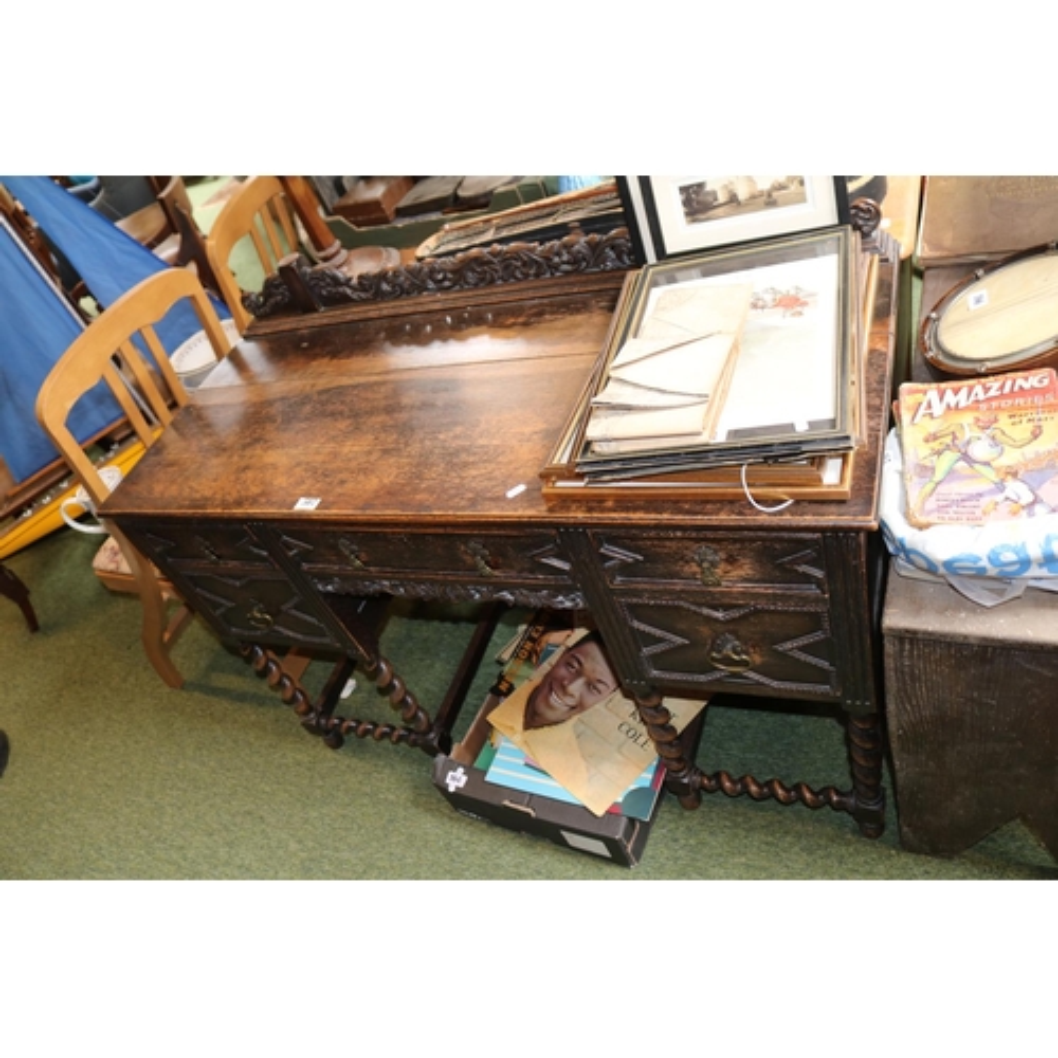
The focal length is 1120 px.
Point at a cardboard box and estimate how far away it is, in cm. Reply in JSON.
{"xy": [525, 777], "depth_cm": 214.7}
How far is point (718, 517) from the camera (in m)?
1.53
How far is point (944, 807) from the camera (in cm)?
185.3
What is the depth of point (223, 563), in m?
2.06
